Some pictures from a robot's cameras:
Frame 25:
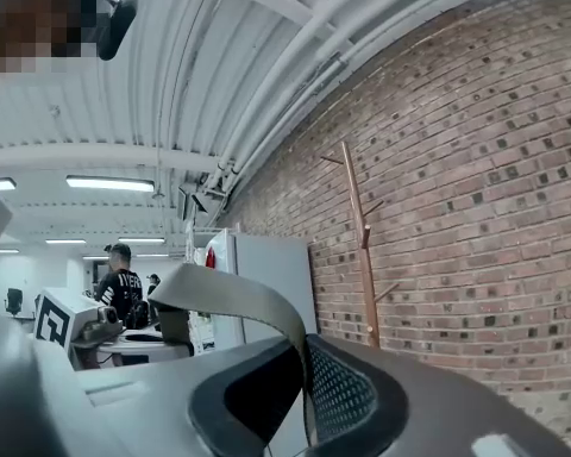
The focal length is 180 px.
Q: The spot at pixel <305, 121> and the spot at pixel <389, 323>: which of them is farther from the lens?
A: The farther one is the spot at pixel <305, 121>.
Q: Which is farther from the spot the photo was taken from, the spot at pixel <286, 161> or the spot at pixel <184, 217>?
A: The more distant is the spot at pixel <184, 217>.
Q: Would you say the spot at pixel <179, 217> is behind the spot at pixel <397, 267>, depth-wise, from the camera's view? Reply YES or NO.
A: YES
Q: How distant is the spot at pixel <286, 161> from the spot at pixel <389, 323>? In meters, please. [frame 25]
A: About 1.50 m, straight-line.
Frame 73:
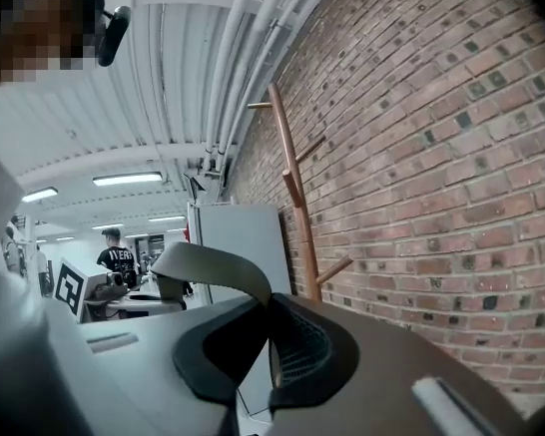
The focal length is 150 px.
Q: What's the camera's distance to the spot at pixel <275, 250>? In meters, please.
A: Close to 0.92 m.
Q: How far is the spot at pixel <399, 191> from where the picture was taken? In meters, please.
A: Maybe 0.38 m.
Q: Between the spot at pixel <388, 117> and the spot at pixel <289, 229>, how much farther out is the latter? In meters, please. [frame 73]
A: Close to 0.63 m.
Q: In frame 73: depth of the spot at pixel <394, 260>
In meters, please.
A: It's about 0.40 m away.
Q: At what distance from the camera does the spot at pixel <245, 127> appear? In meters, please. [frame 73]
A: The spot at pixel <245, 127> sits about 1.71 m away.
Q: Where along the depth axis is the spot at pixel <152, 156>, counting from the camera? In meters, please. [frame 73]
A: Approximately 1.82 m.
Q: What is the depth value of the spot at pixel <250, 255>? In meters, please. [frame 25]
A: Its depth is about 0.94 m.
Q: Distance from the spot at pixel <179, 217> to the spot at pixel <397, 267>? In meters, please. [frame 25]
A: Roughly 3.79 m in a straight line.
